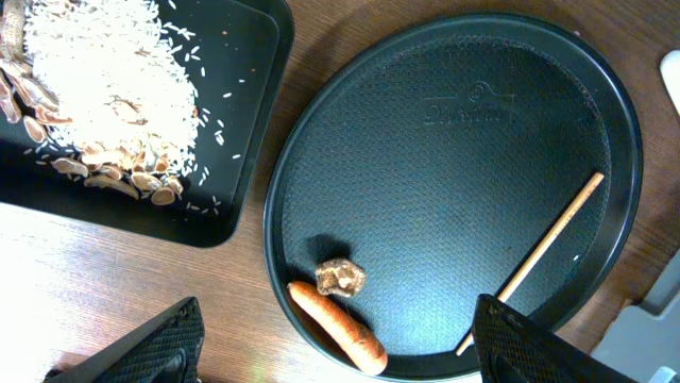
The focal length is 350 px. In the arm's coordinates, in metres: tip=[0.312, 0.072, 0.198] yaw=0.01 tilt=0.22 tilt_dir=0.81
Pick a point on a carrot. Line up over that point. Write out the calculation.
Carrot: pixel (355, 338)
Where the gripper would land: (302, 159)
Gap right in the image ≈ 0.045 m
Gap up in the image ≈ -0.170 m
Image right, in the arm's axes = (cos(yaw), sin(yaw)) = (cos(0.01), sin(0.01)) = (1.000, 0.010)
Image up, in the arm's axes = (-sin(yaw), cos(yaw)) = (-0.010, 1.000)
Move = gap right × image right + gap up × image up = 0.045 × (1.000, 0.010) + (-0.170) × (-0.010, 1.000) = (0.047, -0.170) m
Goal = tip + move = (0.312, 0.072) + (0.047, -0.170) = (0.359, -0.098) m
Length of the move = √(0.047² + (-0.170)²) = 0.176 m
Lined up to begin with (within 0.02 m)? 0.176 ≥ 0.02, so no
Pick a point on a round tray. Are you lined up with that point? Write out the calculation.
Round tray: pixel (454, 137)
Where the gripper would land: (302, 159)
Gap right in the image ≈ 0.134 m
Gap up in the image ≈ 0.017 m
Image right, in the arm's axes = (cos(yaw), sin(yaw)) = (cos(0.01), sin(0.01)) = (1.000, 0.010)
Image up, in the arm's axes = (-sin(yaw), cos(yaw)) = (-0.010, 1.000)
Move = gap right × image right + gap up × image up = 0.134 × (1.000, 0.010) + 0.017 × (-0.010, 1.000) = (0.134, 0.018) m
Goal = tip + move = (0.312, 0.072) + (0.134, 0.018) = (0.446, 0.090) m
Length of the move = √(0.134² + 0.018²) = 0.135 m
Lined up (within 0.02 m)? 0.135 ≥ 0.02, so no
